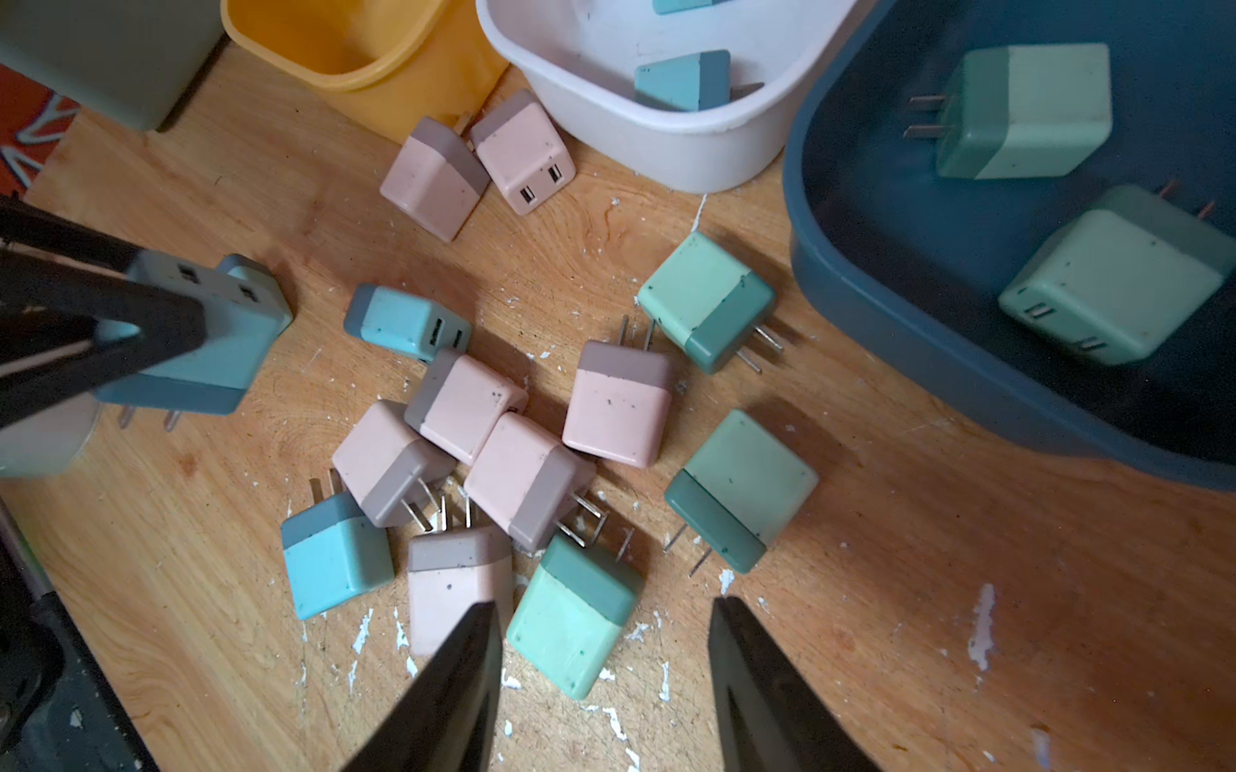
Operator: Verify: width of the green plug > 1 inch?
Robot: Yep
